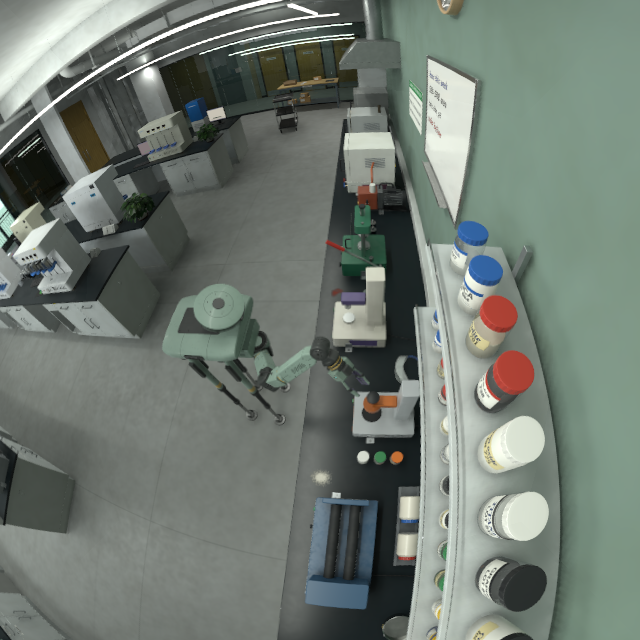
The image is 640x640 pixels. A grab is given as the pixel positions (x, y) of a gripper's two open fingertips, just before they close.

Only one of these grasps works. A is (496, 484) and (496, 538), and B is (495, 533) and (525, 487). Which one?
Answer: B

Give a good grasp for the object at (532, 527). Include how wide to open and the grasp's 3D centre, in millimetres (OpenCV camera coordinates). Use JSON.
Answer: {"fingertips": [[514, 543], [522, 488]], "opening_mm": 90, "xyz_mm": [304, 300, 313]}

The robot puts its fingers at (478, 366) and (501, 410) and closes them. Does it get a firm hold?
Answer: No

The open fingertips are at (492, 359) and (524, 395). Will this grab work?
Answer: Yes

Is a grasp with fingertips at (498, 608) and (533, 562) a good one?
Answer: Yes

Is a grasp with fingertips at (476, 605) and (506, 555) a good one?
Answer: No

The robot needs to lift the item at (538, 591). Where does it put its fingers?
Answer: [[500, 609], [531, 560]]

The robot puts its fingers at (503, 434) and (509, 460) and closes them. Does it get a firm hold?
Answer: No

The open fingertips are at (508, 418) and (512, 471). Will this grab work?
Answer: Yes

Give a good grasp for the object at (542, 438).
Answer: [[506, 419], [524, 467]]

